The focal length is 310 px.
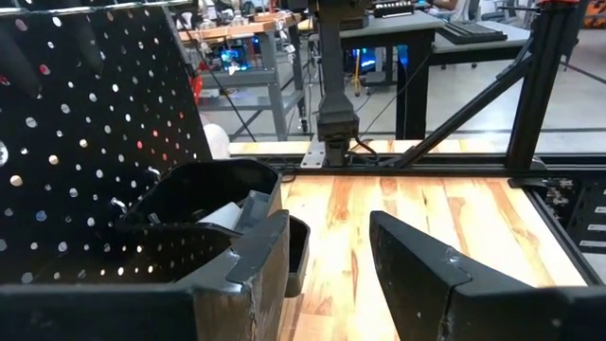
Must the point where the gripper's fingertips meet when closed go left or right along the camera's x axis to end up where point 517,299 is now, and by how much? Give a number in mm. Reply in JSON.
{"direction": "right", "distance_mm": 21}

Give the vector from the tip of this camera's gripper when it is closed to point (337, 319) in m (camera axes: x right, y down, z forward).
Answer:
(0.032, 0.171, 0.288)

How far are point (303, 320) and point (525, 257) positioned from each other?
1.122ft

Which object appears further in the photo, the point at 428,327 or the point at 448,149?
the point at 448,149

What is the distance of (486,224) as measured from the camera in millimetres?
524

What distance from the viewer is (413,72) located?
3.787ft

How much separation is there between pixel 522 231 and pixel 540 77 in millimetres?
267

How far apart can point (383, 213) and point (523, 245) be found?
1.619 ft

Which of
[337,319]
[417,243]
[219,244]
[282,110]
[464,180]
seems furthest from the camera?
[282,110]

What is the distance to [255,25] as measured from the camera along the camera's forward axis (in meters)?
2.025

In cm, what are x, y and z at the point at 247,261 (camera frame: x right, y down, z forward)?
(-1.3, 1.9, 6.7)

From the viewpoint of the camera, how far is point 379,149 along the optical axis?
0.796m

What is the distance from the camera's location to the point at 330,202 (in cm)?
63.1

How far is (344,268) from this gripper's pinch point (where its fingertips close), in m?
0.389

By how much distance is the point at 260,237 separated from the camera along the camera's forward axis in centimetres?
8.3

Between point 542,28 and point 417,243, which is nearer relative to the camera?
point 417,243

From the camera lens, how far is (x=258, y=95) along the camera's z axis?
8.148 feet

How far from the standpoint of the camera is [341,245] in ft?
1.702

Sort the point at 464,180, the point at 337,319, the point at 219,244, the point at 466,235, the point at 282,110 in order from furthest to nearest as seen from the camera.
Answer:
the point at 282,110 → the point at 464,180 → the point at 466,235 → the point at 337,319 → the point at 219,244

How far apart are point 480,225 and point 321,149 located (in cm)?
39.7

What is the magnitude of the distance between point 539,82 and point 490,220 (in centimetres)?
25.4

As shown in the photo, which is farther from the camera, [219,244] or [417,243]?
[219,244]

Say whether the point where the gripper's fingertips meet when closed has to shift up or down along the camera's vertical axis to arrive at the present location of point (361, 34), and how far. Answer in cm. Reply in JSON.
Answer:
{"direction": "up", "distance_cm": 52.1}

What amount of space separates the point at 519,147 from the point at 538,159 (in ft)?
0.209

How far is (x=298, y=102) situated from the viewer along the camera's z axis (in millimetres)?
3013

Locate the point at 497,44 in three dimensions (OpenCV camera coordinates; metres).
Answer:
(0.649, -0.436, 1.023)

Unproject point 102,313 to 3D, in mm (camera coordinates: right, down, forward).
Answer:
(-23, 16, 34)
